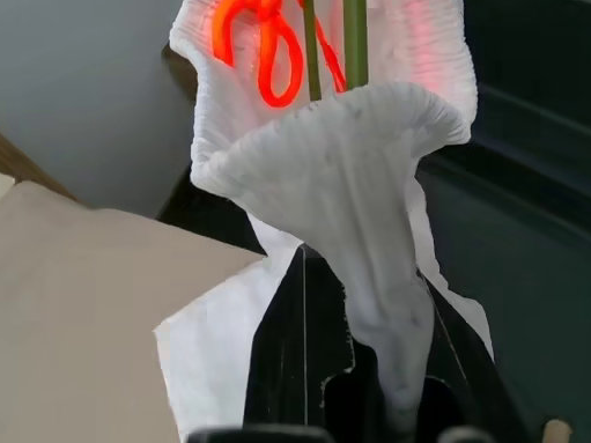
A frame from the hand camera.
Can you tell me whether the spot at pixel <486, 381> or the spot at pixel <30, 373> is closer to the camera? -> The spot at pixel <486, 381>.
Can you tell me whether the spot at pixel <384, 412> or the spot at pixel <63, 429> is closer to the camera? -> The spot at pixel <384, 412>.
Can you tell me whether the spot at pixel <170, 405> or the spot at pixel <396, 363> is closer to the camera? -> The spot at pixel <396, 363>.
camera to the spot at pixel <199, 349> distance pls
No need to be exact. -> 0.32 m.
